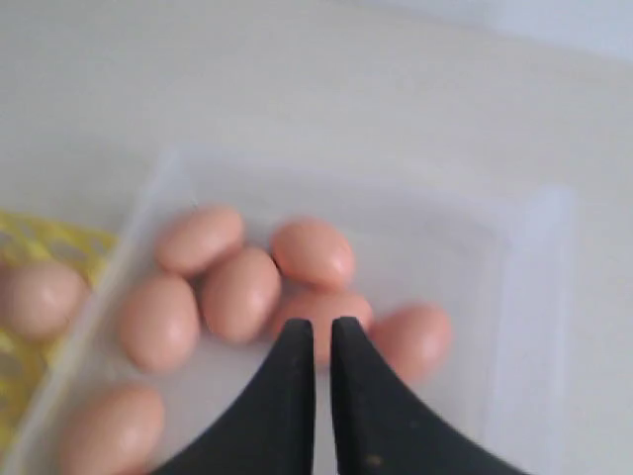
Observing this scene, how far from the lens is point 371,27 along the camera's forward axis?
437 mm

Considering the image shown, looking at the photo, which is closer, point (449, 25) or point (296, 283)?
point (296, 283)

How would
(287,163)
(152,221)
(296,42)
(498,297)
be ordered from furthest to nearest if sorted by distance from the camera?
1. (296,42)
2. (287,163)
3. (498,297)
4. (152,221)

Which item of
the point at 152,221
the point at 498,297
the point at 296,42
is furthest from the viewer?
the point at 296,42

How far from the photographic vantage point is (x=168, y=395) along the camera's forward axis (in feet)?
0.93

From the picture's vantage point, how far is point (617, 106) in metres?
0.41

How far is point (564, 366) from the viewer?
0.31 metres

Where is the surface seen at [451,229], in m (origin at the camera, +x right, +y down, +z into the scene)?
(0.096, 0.007, 0.341)

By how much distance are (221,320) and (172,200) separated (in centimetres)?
9.1

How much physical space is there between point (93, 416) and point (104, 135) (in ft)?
0.68

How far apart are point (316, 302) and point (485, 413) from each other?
0.405ft

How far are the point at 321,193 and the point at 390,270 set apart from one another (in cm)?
7.3

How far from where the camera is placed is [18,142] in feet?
1.17

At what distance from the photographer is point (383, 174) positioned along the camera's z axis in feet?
1.18

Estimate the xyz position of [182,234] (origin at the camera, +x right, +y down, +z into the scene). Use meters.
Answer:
(-0.077, 0.009, 0.284)

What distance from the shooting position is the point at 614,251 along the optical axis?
0.34 meters

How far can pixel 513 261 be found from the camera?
0.33 meters

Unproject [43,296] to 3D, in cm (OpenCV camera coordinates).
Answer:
(-13.0, 3.7, 23.6)

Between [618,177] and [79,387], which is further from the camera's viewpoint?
[618,177]

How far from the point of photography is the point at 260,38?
0.42m

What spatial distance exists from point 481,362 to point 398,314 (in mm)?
74

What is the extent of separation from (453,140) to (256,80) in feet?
0.54

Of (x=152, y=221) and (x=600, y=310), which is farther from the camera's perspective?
(x=600, y=310)
